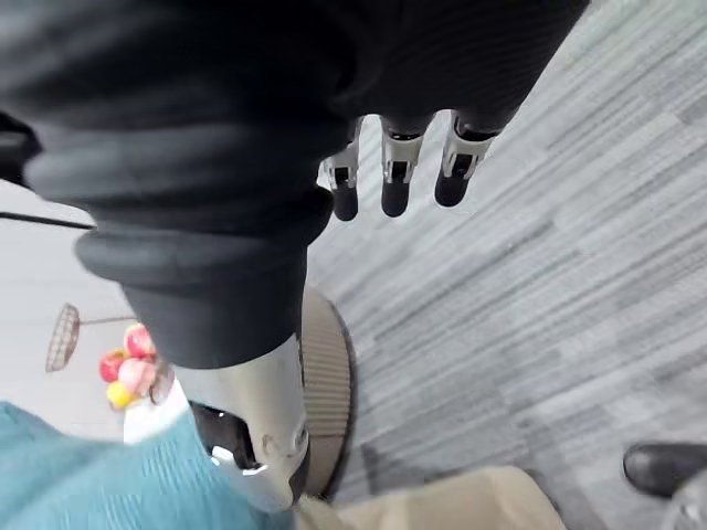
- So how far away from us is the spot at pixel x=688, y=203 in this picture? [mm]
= 510
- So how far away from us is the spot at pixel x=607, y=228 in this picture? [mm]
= 569
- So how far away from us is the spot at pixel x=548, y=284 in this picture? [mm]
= 603
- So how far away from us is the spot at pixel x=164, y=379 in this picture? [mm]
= 832
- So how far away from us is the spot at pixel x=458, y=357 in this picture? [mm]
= 674
